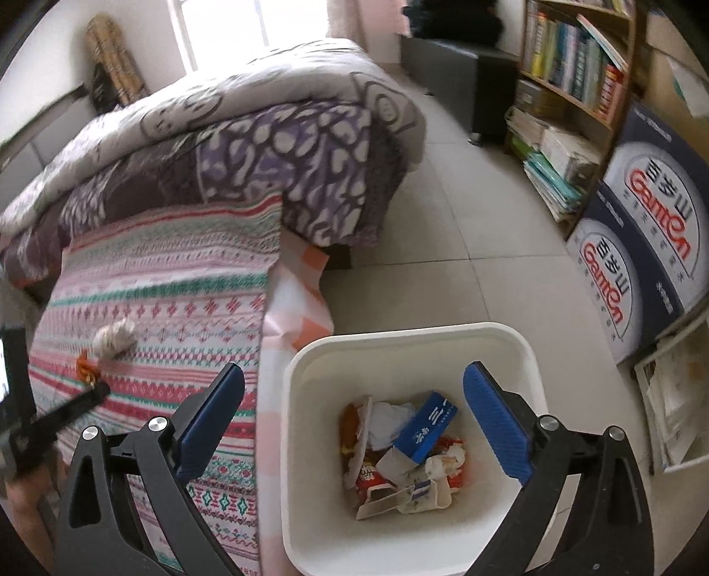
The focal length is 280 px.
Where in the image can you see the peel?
[84, 368]

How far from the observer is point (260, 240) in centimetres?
34.9

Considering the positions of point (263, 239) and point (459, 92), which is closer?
point (263, 239)

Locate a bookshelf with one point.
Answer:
(576, 73)

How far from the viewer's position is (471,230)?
659 mm

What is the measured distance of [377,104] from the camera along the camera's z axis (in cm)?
38.0

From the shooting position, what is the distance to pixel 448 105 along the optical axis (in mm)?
1013

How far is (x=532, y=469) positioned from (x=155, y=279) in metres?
0.397

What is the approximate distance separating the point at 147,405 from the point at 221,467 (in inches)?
4.40

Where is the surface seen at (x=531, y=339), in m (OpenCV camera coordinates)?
(0.365, 0.104, 0.481)

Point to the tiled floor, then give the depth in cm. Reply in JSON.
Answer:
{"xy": [468, 222], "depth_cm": 67.8}

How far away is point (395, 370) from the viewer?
27.6 cm

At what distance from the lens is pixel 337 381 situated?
28.8 cm

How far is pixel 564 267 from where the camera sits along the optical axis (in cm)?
56.8

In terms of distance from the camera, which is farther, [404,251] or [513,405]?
[404,251]

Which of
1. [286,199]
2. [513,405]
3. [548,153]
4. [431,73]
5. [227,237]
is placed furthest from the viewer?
[431,73]

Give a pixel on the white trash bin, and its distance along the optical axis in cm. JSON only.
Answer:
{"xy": [306, 384], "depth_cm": 24.4}

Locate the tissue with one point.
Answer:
(115, 341)

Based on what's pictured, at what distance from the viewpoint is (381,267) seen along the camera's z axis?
614mm

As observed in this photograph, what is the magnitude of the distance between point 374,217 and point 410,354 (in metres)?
0.259

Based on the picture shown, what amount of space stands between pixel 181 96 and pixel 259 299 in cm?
48.9

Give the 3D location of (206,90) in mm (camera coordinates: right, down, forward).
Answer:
(-285, -383, 377)
